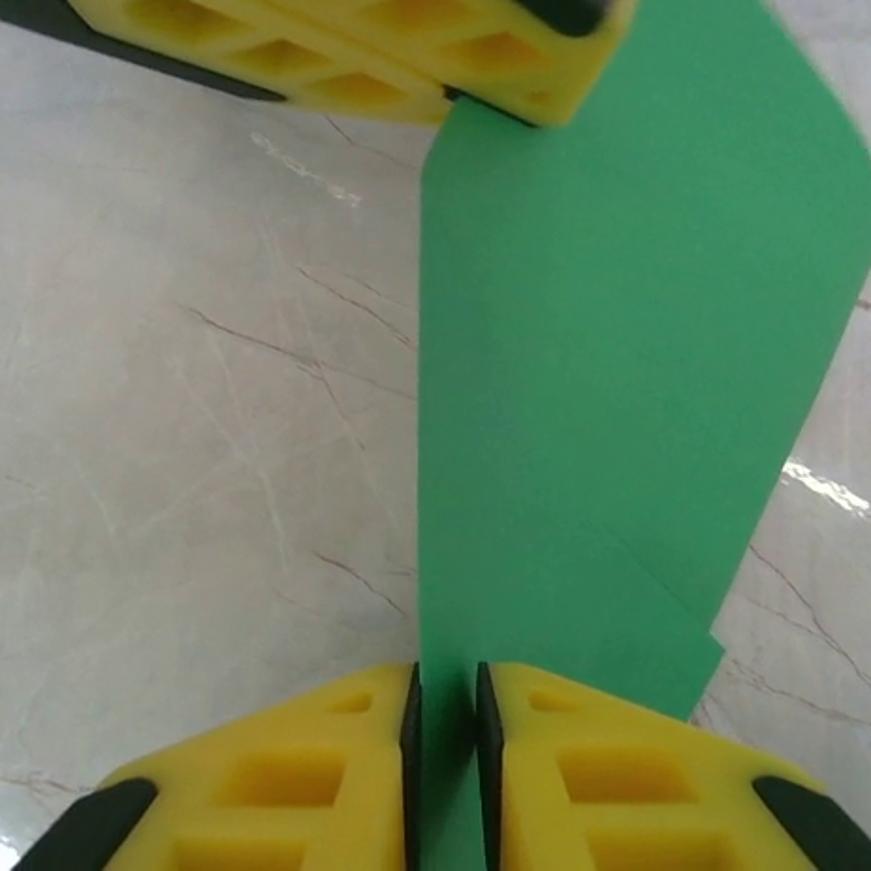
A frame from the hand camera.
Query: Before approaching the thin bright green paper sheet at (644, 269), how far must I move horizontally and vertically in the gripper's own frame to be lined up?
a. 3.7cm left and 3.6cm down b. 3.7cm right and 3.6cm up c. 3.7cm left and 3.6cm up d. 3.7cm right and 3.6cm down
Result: b
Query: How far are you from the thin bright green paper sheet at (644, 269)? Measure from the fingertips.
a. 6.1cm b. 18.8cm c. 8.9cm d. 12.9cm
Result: c
